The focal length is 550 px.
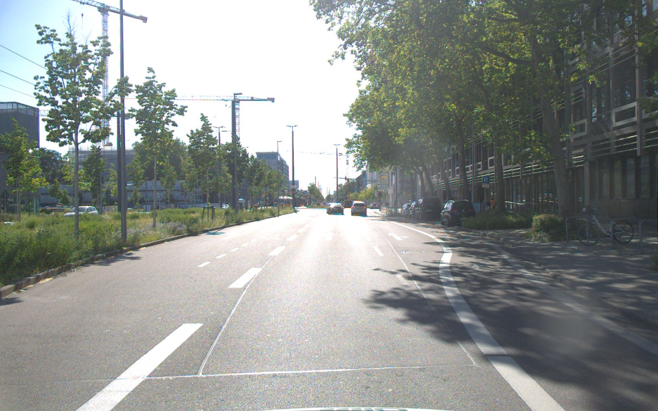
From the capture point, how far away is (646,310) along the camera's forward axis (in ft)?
24.8

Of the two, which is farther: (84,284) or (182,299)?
(84,284)

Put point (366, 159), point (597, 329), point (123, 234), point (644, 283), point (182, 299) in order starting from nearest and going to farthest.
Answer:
point (597, 329) < point (182, 299) < point (644, 283) < point (123, 234) < point (366, 159)

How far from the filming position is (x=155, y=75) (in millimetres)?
21840

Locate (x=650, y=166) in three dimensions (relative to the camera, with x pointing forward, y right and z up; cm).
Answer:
(2578, 1471, 156)

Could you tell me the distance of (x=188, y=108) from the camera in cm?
2264

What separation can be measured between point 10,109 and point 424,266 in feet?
225

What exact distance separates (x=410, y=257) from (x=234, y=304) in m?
7.94

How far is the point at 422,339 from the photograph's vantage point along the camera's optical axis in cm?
617

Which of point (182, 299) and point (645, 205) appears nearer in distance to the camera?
point (182, 299)

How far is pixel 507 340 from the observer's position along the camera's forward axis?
6208 mm

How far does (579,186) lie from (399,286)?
110 ft

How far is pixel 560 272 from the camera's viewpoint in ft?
39.1

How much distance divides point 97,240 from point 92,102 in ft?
12.1

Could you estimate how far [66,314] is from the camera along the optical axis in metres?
7.54

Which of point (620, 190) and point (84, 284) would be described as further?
point (620, 190)

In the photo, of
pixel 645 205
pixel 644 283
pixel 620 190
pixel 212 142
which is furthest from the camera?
pixel 212 142

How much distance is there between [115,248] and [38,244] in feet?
13.3

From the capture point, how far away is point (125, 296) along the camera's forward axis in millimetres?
9016

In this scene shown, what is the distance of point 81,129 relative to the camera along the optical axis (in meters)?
15.2

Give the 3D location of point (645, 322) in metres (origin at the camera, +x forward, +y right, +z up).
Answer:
(7.29, 4.10, -1.51)

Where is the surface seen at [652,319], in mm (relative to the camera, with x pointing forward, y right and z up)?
(7162, 4111, -1451)

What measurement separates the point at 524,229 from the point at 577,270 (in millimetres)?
13839
